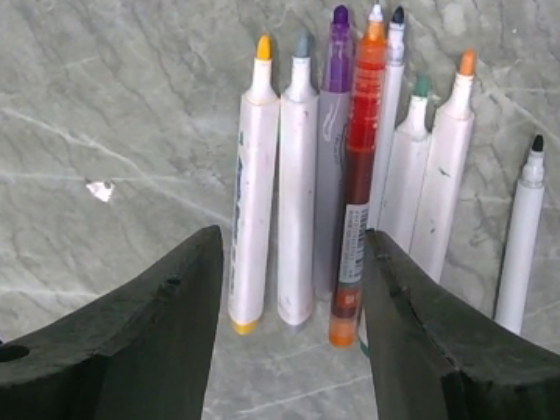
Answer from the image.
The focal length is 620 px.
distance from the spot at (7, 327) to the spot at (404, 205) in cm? 16.8
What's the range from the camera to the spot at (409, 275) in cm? 11.0
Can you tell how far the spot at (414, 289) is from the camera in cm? 10.2
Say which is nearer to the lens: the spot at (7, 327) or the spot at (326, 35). spot at (326, 35)
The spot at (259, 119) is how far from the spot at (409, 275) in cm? 9.7
